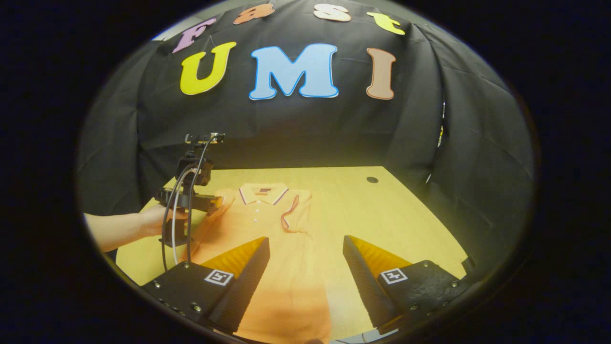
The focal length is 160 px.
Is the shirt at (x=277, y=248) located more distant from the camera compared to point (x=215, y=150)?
no

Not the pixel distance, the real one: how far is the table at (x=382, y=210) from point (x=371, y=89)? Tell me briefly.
Roughly 54.6 cm.

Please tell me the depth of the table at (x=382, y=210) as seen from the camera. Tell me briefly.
Maybe 44.8 cm.

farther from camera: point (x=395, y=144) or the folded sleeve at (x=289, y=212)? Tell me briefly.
That would be point (x=395, y=144).

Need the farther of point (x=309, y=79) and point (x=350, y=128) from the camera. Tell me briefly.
I'd go with point (x=350, y=128).

